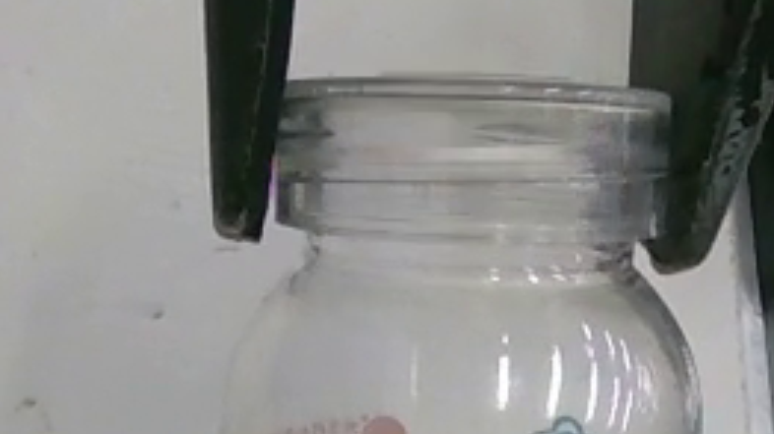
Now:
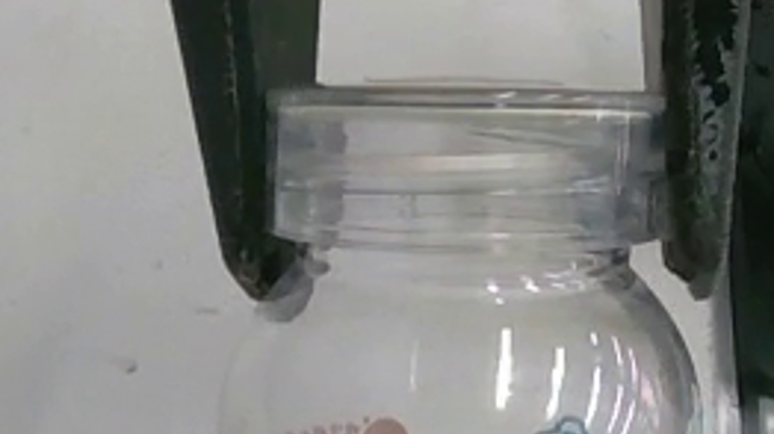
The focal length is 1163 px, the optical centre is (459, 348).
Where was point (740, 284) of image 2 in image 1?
[760, 190]
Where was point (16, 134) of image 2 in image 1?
[19, 75]
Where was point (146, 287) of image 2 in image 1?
[165, 229]
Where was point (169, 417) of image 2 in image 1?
[200, 361]
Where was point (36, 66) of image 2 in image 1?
[33, 1]
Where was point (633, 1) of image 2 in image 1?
out of view
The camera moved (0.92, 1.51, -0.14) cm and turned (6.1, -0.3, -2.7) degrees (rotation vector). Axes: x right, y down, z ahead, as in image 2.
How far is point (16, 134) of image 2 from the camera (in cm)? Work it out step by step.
Same point in image 1: (19, 75)
Lens distortion: small
Without the rotation = (19, 75) rotated by (-6.1, 0.3, 2.7) degrees = (45, 184)
Disparity in y = 184 − 134 = 50 px
Pixels from centre = 184 − 348 = -164 px
Depth = (focal length × move down − pixels from centre × move ahead) / disparity = (1163 × 1.51 − (-164) × (-0.14)) / 50 = (1756.13 − 22.96) / 50 = 1733.17 / 50 = 34.7 cm
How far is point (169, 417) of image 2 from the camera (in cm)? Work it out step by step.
Same point in image 1: (200, 361)
Lens distortion: small
Without the rotation = (200, 361) rotated by (-6.1, 0.3, 2.7) degrees = (202, 473)
Disparity in y = 473 − 417 = 56 px
Pixels from centre = 473 − 348 = 125 px
Depth = (focal length × move down − pixels from centre × move ahead) / disparity = (1163 × 1.51 − 125 × (-0.14)) / 56 = (1756.13 − (-17.5)) / 56 = 1773.63 / 56 = 31.7 cm
